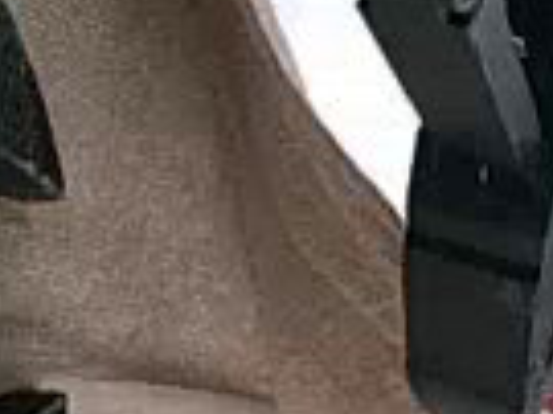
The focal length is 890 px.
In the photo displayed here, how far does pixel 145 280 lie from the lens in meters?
0.242

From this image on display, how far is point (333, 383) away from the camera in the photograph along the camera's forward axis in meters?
0.256

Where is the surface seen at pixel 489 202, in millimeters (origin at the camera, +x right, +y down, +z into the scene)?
(38, -1, 156)

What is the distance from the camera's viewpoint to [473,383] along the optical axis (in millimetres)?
174

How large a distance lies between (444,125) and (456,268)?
0.105ft

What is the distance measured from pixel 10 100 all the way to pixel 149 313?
0.272ft

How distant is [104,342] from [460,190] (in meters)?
0.112

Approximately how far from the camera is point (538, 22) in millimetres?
149

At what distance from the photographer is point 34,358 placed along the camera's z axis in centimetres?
21.4

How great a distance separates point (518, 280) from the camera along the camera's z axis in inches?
6.16

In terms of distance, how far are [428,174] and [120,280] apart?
4.12 inches

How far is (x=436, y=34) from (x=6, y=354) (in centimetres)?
13.6

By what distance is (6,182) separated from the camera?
19.7 cm

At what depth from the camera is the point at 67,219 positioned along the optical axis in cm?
22.6

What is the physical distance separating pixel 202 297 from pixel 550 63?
0.134 metres

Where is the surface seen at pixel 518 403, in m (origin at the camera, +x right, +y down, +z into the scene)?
(0.048, 0.039, 0.171)

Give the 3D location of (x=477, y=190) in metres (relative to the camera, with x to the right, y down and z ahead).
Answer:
(0.036, -0.003, 0.156)

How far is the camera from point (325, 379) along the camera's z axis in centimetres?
25.8
